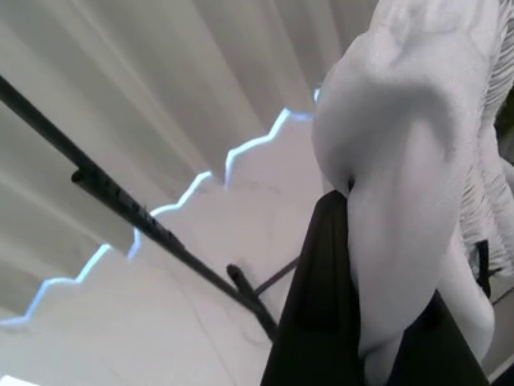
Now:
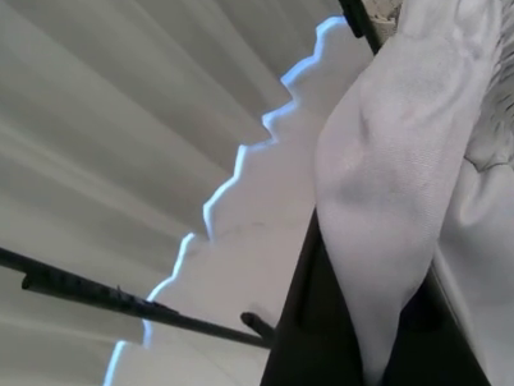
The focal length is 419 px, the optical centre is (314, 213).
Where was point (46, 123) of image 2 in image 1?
[122, 21]
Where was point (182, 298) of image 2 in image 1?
[181, 228]
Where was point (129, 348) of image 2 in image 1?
[112, 253]
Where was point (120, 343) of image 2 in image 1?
[106, 246]
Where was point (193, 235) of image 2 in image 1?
[210, 175]
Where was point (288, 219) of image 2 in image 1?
[303, 196]
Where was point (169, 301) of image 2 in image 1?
[165, 225]
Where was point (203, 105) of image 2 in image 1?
[268, 59]
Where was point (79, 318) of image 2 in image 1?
[79, 210]
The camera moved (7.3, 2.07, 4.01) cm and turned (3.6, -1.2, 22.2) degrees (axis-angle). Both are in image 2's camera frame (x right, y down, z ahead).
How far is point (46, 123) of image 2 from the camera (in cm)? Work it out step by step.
Same point in image 1: (122, 21)
Lens distortion: small
Corrected for the turn = (122, 21) rotated by (-3.6, 1.2, -22.2) degrees = (85, 135)
Parallax in x = 85 - 46 = 39 px
Pixels from centre = 85 - 314 = -229 px
Depth = (focal length · move right - pixels from centre · move ahead) / parallax = (419 · 7.3 - (-229) · 4.01) / 39 = (3058.7 - (-918.29)) / 39 = 3976.99 / 39 = 102.0 cm
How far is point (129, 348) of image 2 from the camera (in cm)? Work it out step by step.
Same point in image 1: (112, 253)
Lens distortion: small
Corrected for the turn = (112, 253) rotated by (-3.6, 1.2, -22.2) degrees = (155, 351)
Parallax in x = 155 - 129 = 26 px
Pixels from centre = 155 - 314 = -159 px
Depth = (focal length · move right - pixels from centre · move ahead) / parallax = (419 · 7.3 - (-159) · 4.01) / 26 = (3058.7 - (-637.59)) / 26 = 3696.29 / 26 = 142.2 cm
